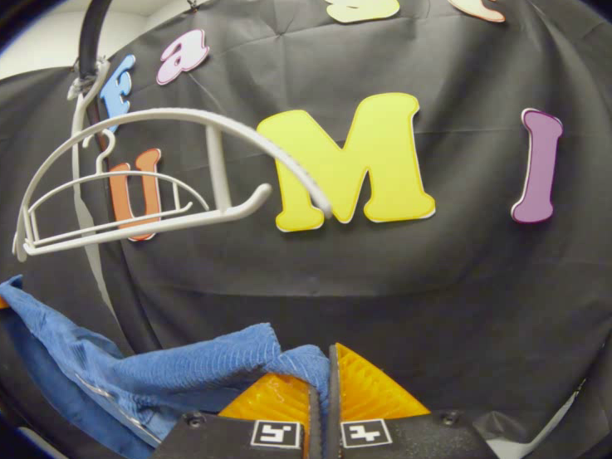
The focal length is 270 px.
Between pixel 501,384 and pixel 496,120, the greater distance from the camera belongs to pixel 501,384.
Pixel 396,81 has a depth from the camera of 460 mm.
Pixel 225,255 is at a depth of 660 mm.
Seen from the camera, pixel 443,340 lies further off than pixel 431,144 by about 87 mm.
The distance between the lens and pixel 183,233 is 692 mm.
